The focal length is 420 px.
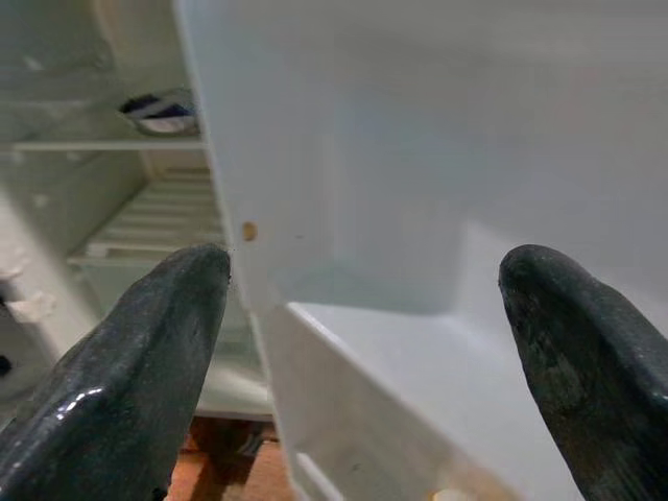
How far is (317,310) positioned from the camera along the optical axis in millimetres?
306

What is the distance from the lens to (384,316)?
11.53 inches

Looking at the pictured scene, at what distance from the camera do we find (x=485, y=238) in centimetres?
22.4

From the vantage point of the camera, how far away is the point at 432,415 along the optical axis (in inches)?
9.37

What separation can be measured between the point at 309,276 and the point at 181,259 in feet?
0.75

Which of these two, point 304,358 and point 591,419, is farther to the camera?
point 304,358

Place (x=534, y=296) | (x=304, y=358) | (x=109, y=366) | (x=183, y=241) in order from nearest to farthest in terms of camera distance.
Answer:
(x=109, y=366)
(x=534, y=296)
(x=304, y=358)
(x=183, y=241)

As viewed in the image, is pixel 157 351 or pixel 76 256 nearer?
pixel 157 351

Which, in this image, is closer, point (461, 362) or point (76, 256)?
point (461, 362)

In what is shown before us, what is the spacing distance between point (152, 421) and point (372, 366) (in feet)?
0.71

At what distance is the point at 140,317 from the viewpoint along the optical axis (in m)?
0.07

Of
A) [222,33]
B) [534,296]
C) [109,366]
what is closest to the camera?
[109,366]

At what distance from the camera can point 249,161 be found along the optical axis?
0.26m

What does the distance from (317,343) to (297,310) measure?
1.10 inches

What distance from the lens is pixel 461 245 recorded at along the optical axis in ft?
0.78

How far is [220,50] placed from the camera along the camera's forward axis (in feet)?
0.72

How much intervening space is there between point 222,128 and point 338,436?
1.083ft

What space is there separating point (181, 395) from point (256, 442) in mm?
864

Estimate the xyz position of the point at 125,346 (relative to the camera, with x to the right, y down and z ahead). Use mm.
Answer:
(-30, 15, 61)

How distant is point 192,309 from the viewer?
78 millimetres

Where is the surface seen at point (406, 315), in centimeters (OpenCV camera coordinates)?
(4.9, 4.8, 28.7)

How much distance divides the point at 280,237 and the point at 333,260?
0.04 meters

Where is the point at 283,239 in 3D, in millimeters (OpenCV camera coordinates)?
(-35, -4, 293)
